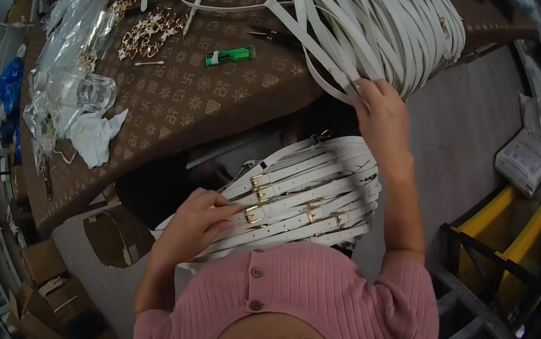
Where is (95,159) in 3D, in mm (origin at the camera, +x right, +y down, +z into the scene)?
(-354, -15, 325)

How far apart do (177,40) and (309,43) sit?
0.231 metres

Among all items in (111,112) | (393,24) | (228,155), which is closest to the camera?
(393,24)

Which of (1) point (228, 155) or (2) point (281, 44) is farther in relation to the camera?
(1) point (228, 155)

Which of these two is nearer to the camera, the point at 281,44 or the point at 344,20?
the point at 344,20

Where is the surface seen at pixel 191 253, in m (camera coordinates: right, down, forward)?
(-0.108, 0.117, 0.264)

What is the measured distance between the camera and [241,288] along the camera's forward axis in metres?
0.221

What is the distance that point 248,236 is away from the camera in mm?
313

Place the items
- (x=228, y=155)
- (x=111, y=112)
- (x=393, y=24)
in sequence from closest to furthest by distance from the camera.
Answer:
(x=393, y=24), (x=111, y=112), (x=228, y=155)

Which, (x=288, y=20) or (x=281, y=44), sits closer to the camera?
(x=288, y=20)

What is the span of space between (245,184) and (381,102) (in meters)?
0.247

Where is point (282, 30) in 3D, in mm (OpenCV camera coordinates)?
(20, -213, 277)

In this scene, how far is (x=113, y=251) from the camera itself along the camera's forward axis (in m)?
0.738

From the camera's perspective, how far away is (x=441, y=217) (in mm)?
939

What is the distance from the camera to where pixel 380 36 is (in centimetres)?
23.3

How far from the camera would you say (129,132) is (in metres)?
0.324

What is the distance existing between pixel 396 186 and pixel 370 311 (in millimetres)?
163

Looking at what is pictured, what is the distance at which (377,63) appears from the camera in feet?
0.841

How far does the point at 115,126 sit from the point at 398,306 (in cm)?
51.8

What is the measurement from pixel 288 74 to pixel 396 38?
0.585 ft

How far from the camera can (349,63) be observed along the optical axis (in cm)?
27.1

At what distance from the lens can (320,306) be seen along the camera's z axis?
185 mm

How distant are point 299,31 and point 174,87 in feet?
0.712
